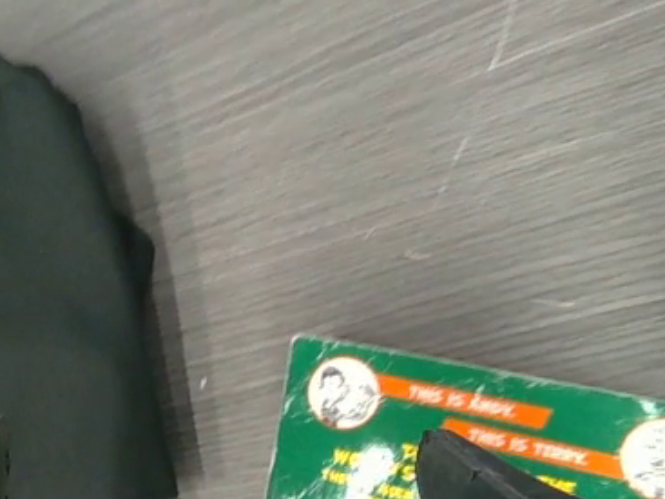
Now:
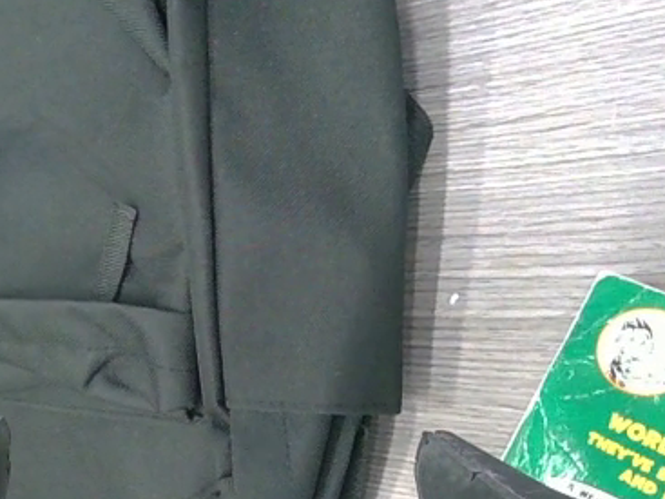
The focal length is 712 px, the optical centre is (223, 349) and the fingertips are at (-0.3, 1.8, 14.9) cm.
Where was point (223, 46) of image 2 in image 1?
out of view
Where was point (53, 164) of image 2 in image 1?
out of view
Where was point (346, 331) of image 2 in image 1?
[110, 433]
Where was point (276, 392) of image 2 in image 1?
out of view
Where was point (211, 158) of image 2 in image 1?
out of view
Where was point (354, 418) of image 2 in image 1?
out of view
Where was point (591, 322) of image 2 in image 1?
[298, 379]
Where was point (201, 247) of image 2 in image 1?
out of view
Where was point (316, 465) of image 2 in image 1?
out of view
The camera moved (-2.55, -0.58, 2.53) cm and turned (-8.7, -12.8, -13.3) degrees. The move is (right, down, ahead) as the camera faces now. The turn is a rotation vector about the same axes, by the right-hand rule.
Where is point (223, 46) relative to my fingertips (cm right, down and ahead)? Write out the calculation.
Match in image 1: out of view, so can't triangulate
Estimated depth ~ 24.0 cm
Right of the camera = (x - centre x) * depth / focal length = (223 - 223) * 24.0 / 712 = 0.0 cm
Down from the camera = (y - centre y) * depth / focal length = (46 - 349) * 24.0 / 712 = -10.2 cm
Offset = (right, down, depth) - fingertips = (0.0, -10.2, 24.0) - (-0.3, 1.8, 14.9) = (0.3, -12.0, 9.1) cm
Between the fingers? no
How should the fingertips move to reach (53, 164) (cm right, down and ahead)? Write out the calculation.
Match in image 1: out of view, so can't triangulate
Estimated depth ~ 30.6 cm
Right of the camera = (x - centre x) * depth / focal length = (53 - 223) * 30.6 / 712 = -7.3 cm
Down from the camera = (y - centre y) * depth / focal length = (164 - 349) * 30.6 / 712 = -8.0 cm
Offset = (right, down, depth) - fingertips = (-7.3, -8.0, 30.6) - (-0.3, 1.8, 14.9) = (-7.0, -9.8, 15.7) cm
Between the fingers? no
